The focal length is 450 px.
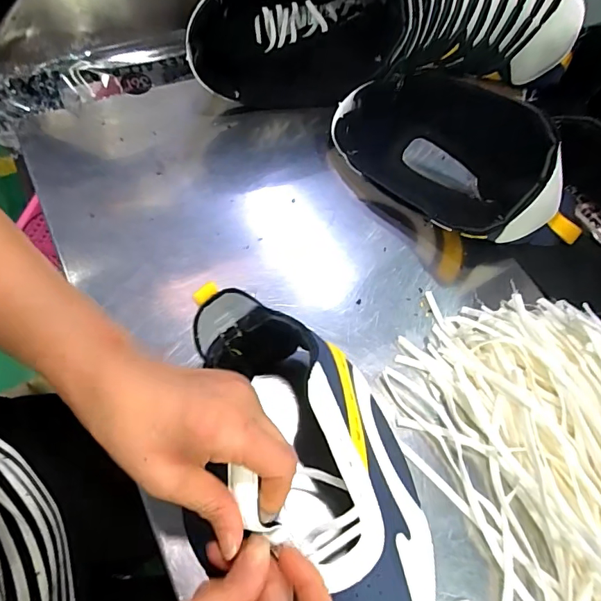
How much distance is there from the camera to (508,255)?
17.42 inches

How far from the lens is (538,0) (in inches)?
19.54

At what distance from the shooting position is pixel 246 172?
47.5cm

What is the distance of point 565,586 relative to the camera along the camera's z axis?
296 mm

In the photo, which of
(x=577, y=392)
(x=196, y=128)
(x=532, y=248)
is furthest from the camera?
(x=196, y=128)

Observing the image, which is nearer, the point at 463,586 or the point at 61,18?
the point at 463,586

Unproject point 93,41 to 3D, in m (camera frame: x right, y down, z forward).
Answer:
(-0.238, -0.297, 0.515)

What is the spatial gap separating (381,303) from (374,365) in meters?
0.062

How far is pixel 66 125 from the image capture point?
18.98 inches

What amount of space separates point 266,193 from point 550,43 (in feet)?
1.246

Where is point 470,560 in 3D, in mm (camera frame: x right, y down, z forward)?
(117, 179, 308)

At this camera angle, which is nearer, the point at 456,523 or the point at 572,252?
the point at 456,523

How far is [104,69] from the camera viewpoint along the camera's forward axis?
518 millimetres

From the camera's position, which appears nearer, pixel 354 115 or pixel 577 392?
pixel 577 392

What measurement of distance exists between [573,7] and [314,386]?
1.764ft

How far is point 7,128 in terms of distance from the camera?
1.741 ft

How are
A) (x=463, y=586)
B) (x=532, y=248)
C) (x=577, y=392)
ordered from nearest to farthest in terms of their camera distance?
(x=463, y=586)
(x=577, y=392)
(x=532, y=248)

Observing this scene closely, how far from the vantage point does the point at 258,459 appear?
23.0cm

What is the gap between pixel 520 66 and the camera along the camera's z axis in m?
0.534

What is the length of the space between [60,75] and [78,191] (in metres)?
0.167

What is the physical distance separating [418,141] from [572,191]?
6.89 inches

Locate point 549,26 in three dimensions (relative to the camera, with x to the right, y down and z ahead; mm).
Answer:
(283, -311, 507)

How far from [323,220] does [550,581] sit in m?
0.343
